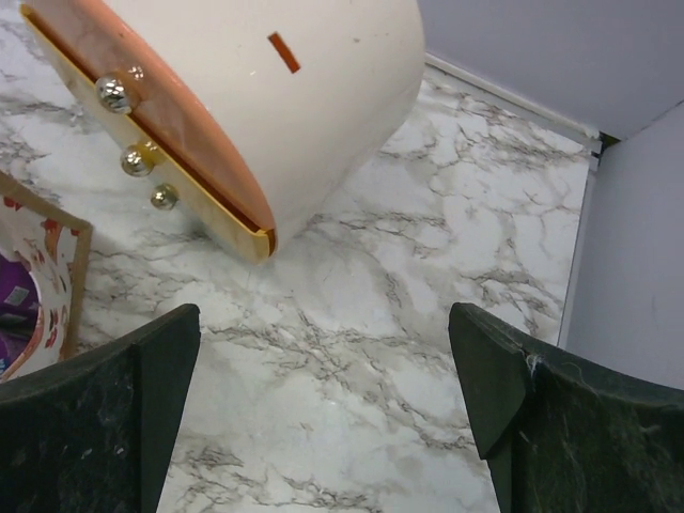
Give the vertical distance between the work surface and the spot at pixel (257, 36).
About 247 mm
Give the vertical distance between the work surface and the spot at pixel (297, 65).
About 237 mm
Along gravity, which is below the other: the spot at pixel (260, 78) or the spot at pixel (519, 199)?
The spot at pixel (519, 199)
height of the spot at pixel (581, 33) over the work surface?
About 103 mm
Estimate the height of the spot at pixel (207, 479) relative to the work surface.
About 0 mm
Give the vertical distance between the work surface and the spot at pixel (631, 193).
About 26 mm
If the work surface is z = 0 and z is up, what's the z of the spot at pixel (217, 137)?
About 236 mm
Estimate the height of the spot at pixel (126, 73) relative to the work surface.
About 222 mm
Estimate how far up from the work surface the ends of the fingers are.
About 289 mm
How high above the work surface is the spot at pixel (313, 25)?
About 241 mm
